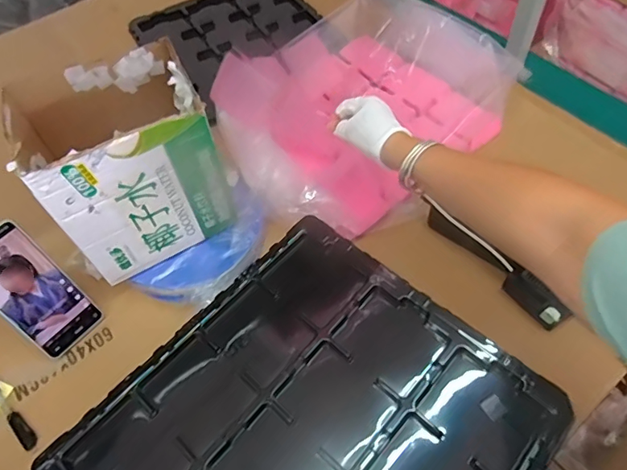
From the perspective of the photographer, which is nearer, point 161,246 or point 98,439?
point 98,439

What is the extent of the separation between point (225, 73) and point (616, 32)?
133.3 cm

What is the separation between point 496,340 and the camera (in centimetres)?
56.8

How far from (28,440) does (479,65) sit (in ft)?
2.536

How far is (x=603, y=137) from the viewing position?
73.4 centimetres

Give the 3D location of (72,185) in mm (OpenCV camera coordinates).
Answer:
(-236, -49, 478)

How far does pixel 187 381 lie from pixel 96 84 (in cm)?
34.5

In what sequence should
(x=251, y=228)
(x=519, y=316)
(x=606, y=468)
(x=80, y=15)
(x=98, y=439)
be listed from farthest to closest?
(x=80, y=15) > (x=606, y=468) > (x=251, y=228) > (x=519, y=316) > (x=98, y=439)

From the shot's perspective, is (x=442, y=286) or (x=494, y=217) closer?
(x=494, y=217)

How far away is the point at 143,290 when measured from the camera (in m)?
0.629

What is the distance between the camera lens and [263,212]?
2.169 ft

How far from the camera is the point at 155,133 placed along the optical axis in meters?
0.487

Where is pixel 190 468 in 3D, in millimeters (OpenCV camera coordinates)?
(-110, 207, 445)

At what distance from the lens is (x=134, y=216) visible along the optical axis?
55.2 centimetres

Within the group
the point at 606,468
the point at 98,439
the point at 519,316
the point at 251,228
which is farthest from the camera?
the point at 606,468

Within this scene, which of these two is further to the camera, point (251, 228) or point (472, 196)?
point (251, 228)

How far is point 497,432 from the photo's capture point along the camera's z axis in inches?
17.46

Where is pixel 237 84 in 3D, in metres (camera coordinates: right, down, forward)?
(-0.106, -0.209, 0.670)

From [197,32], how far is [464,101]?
20.88 inches

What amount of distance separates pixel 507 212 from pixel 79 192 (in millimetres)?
416

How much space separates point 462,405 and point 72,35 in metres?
0.960

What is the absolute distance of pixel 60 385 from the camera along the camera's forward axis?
1.925 ft

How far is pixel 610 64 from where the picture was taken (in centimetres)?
151.8
